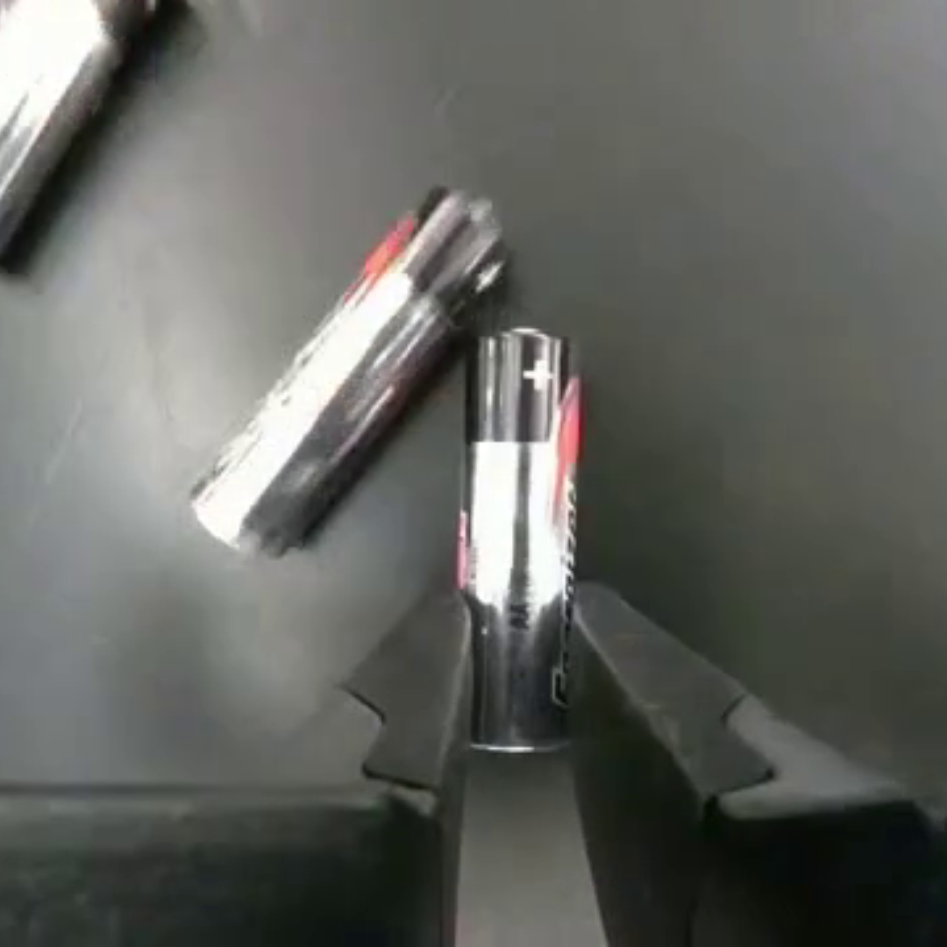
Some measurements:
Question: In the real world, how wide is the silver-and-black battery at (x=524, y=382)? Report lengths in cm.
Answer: 1.4 centimetres.

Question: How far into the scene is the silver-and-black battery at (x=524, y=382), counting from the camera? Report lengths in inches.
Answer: 4.0 inches.

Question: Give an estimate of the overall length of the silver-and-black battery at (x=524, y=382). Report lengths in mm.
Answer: 50 millimetres.

